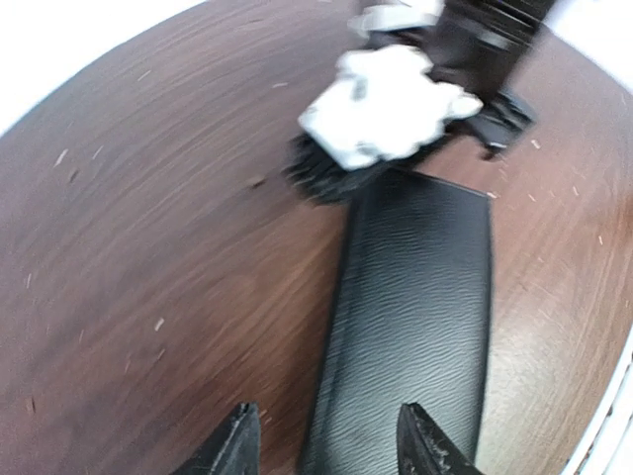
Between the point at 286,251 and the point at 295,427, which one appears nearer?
the point at 295,427

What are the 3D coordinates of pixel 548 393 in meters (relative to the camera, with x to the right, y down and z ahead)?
(0.162, 0.106, 0.189)

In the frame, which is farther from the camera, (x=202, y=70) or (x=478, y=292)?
(x=202, y=70)

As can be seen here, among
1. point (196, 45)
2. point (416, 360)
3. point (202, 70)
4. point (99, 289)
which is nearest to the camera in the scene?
point (416, 360)

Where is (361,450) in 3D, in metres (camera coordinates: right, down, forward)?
(0.020, 0.113, 0.162)

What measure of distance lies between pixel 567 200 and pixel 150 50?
524 mm

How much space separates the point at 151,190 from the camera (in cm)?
25.6

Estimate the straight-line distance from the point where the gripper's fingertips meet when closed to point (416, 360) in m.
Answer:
0.104

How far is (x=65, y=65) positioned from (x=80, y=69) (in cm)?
3.2

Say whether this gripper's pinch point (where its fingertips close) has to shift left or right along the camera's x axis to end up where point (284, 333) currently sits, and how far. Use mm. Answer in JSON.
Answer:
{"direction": "left", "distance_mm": 27}

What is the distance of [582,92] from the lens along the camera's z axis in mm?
342

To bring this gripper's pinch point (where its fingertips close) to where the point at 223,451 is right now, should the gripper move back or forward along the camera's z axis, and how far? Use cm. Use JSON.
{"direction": "back", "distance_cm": 2.9}

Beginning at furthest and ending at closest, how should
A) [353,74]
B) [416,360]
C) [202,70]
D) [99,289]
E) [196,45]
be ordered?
1. [196,45]
2. [202,70]
3. [99,289]
4. [416,360]
5. [353,74]

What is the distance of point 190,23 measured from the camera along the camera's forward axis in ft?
1.253

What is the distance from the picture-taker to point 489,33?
0.387 ft

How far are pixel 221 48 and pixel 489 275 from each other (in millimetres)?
379

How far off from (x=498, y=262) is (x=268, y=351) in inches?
7.11

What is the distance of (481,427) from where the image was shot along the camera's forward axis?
6.46 inches

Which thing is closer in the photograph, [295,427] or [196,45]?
[295,427]

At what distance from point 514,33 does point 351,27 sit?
31.8 cm

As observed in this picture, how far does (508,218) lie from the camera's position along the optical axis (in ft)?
0.815

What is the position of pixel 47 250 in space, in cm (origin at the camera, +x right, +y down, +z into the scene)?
(-25.2, 0.3, 23.1)

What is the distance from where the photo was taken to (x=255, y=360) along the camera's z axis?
0.202 m

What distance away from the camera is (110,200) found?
25.2 centimetres

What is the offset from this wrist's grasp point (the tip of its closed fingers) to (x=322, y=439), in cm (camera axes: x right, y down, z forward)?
(-0.2, 5.4, 7.1)

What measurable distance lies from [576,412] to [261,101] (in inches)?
15.15

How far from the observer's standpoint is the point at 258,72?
0.321 metres
